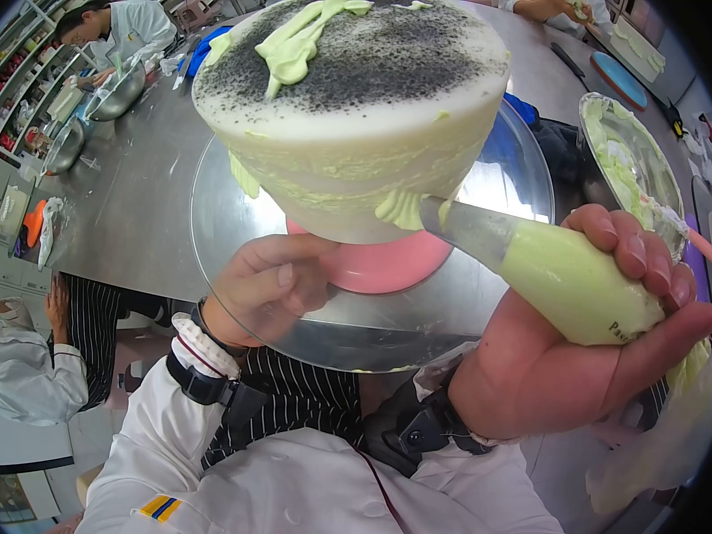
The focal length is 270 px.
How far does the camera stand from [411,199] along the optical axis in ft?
0.366

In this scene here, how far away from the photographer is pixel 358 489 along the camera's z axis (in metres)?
0.208

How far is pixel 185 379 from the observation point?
0.212m

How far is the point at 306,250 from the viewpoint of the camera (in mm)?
183

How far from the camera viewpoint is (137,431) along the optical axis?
180 mm

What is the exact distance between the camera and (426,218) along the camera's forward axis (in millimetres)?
116

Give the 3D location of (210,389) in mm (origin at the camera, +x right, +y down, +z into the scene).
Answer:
(-138, 119, 217)

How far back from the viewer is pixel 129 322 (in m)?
1.138

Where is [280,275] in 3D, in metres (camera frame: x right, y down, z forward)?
(-0.050, 0.005, 0.176)

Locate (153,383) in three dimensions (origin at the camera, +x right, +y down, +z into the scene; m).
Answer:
(-0.210, 0.123, 0.209)

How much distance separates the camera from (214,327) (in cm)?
21.6

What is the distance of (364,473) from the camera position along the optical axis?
9.07 inches
